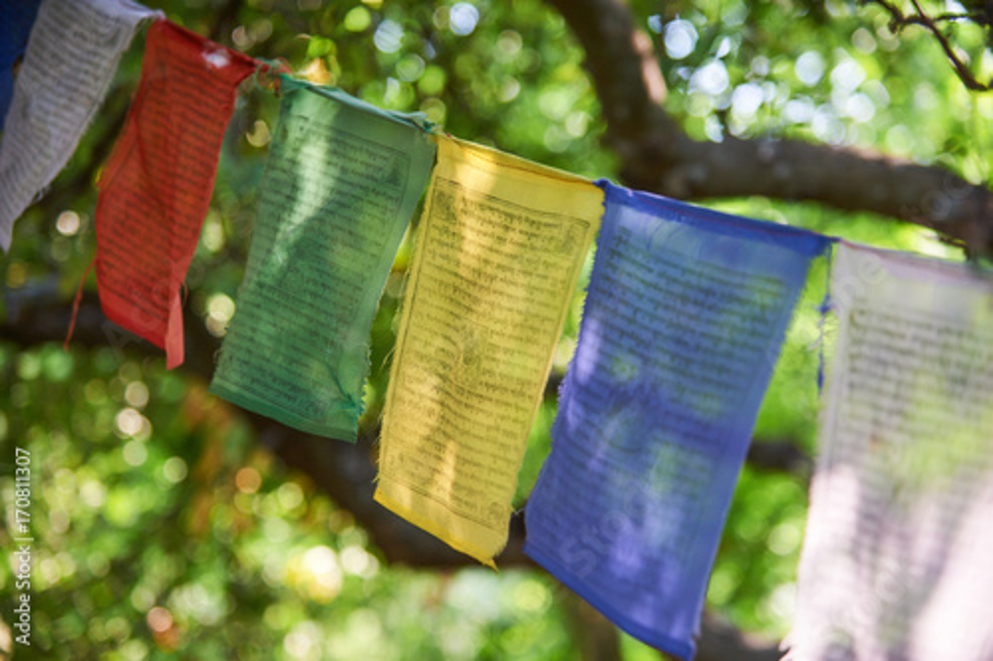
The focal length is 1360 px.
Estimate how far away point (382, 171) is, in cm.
91.0
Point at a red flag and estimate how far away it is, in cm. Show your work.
Location: (163, 179)
Edges: (132, 330), (191, 32)
Apparent span = sqrt((191 - 132)**2 + (330 - 32)**2) = 304 px
Real span ~ 22.8 cm
Depth = focal length * real span / apparent span = 1360 * 22.8 / 304 = 102.0 cm
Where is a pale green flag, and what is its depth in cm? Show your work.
Location: (322, 257)
Edges: (283, 419), (358, 102)
Apparent span = sqrt((358 - 283)**2 + (419 - 102)**2) = 326 px
Real span ~ 22.5 cm
Depth = focal length * real span / apparent span = 1360 * 22.5 / 326 = 93.9 cm
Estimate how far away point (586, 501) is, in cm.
82.1
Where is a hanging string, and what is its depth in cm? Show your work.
Location: (823, 318)
Edges: (819, 396), (833, 241)
Apparent span = sqrt((833 - 819)**2 + (396 - 241)**2) = 156 px
Real span ~ 8.6 cm
Depth = focal length * real span / apparent span = 1360 * 8.6 / 156 = 75.0 cm
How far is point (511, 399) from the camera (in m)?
0.856
